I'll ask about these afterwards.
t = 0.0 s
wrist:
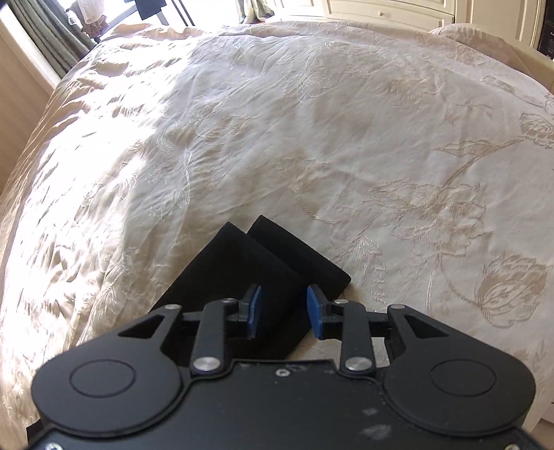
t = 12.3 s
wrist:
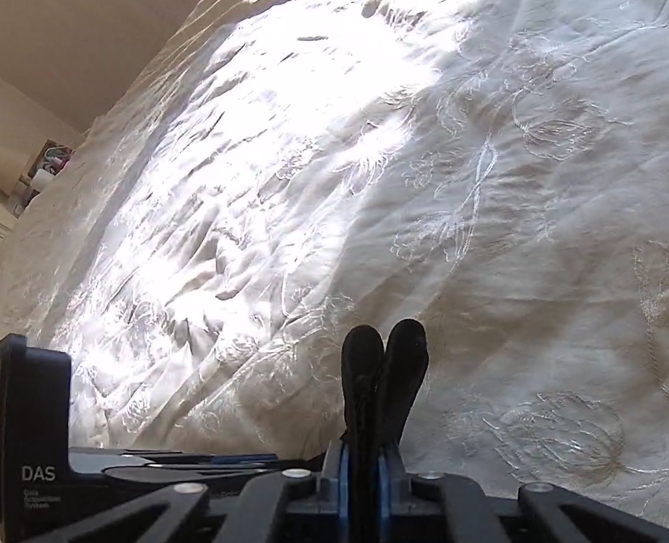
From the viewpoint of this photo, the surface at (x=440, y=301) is 0.266 m away.
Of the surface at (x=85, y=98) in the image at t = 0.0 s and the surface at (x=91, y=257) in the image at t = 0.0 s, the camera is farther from the surface at (x=85, y=98) in the image at t = 0.0 s.
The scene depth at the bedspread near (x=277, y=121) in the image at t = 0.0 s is 0.269 m.
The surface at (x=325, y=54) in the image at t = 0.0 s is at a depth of 0.280 m.
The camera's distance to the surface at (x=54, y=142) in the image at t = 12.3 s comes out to 2.105 m.
